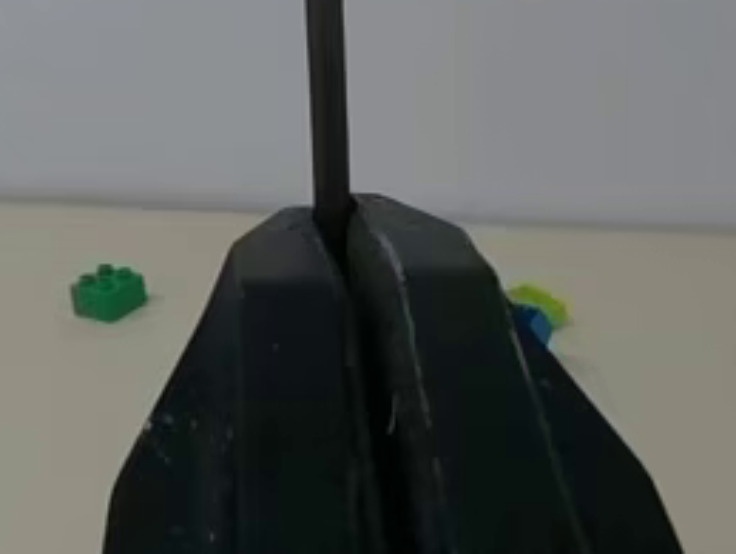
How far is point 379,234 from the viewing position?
0.09m

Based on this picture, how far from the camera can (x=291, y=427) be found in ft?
0.22

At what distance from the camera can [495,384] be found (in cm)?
7.0

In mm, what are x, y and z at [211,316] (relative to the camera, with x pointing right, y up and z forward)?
(-11, -3, 77)

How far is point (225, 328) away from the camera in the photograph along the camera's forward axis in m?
0.07

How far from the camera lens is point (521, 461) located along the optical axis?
2.61 inches

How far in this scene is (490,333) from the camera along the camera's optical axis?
0.243 ft

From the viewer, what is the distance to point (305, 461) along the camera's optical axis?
2.53 inches

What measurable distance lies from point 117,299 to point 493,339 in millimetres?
591

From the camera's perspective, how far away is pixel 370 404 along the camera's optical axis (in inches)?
2.86

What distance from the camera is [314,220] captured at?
9.5 centimetres

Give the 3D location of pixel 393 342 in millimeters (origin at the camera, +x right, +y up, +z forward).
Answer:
(1, -4, 74)

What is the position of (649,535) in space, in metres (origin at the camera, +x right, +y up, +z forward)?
(0.015, -0.014, 0.067)
